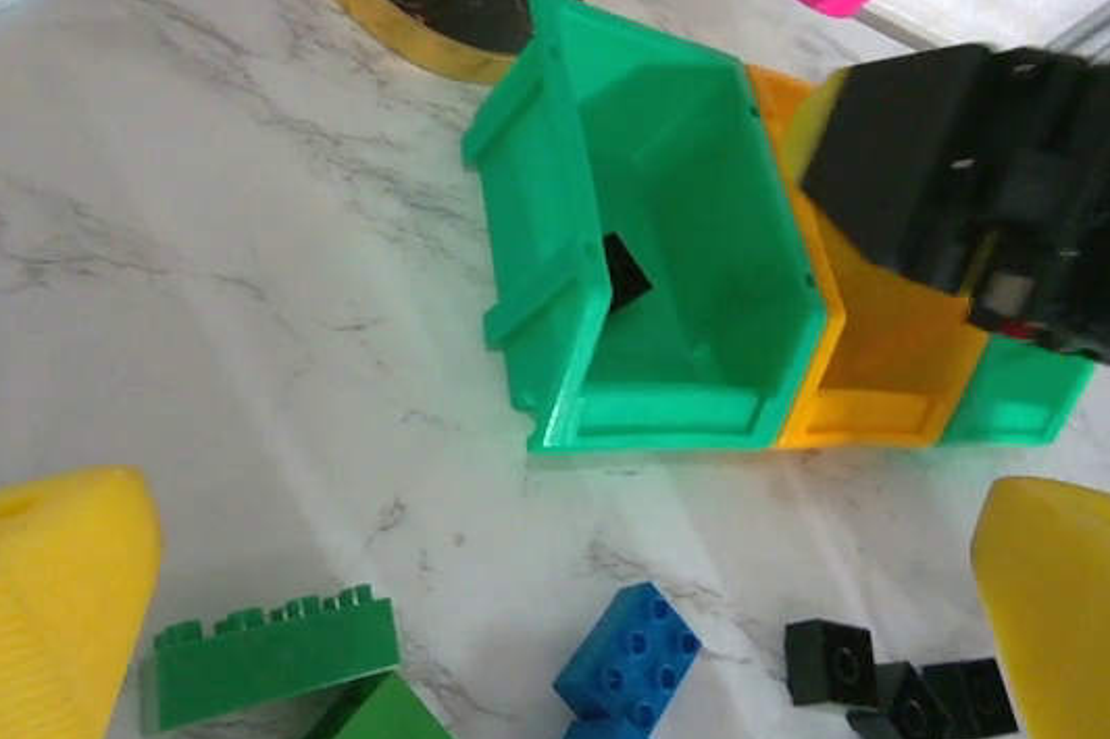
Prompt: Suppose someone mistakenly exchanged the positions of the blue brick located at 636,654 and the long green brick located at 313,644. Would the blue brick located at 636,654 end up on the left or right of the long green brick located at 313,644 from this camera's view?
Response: left

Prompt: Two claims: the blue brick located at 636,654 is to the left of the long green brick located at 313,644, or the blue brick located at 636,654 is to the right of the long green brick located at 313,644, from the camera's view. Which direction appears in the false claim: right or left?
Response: left

